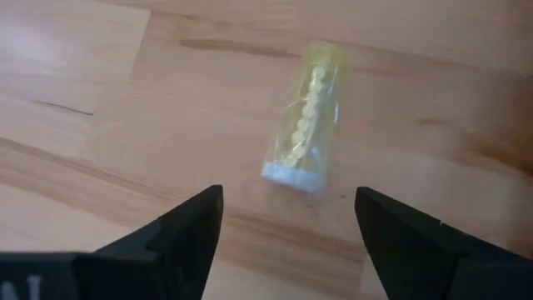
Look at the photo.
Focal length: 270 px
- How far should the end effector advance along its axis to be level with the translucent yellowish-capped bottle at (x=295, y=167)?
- Around 0.9 inches
